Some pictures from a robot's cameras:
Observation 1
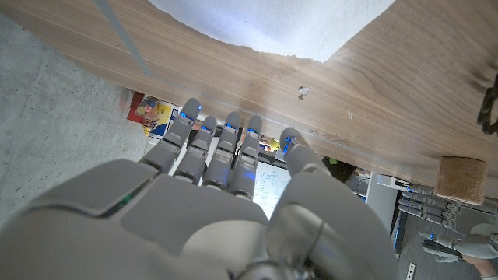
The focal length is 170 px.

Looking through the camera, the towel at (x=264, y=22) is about 15.4 cm away.
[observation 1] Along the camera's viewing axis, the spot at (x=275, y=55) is 19.7 cm out.
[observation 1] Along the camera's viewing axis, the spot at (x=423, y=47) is 13.4 cm out.
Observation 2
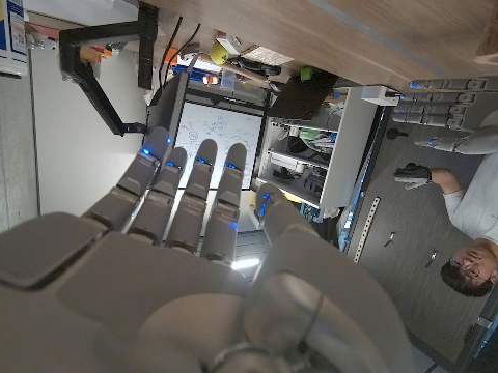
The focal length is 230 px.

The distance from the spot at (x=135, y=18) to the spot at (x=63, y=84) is 169.9 cm.
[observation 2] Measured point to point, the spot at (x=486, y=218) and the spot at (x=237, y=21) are 167.6 cm apart.
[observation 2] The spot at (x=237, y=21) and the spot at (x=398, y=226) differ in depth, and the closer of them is the spot at (x=237, y=21).
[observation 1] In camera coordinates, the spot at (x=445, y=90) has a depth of 17.3 cm.
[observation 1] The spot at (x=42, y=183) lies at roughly 48.2 cm from the camera.
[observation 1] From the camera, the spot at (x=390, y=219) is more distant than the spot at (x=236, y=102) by 163.7 cm.
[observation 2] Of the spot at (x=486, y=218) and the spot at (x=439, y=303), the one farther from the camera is the spot at (x=439, y=303).
